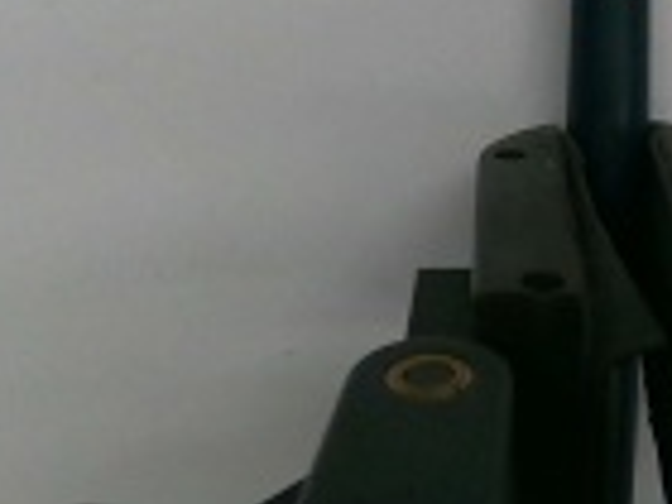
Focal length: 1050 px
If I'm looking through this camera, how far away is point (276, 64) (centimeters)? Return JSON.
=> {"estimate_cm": 10.5}
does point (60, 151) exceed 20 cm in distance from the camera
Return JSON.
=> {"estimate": false}
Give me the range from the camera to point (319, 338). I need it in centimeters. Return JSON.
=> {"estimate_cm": 11.1}
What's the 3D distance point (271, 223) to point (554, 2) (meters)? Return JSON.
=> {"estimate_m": 0.036}
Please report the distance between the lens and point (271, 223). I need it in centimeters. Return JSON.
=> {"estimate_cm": 10.9}
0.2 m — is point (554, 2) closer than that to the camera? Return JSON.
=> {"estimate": true}
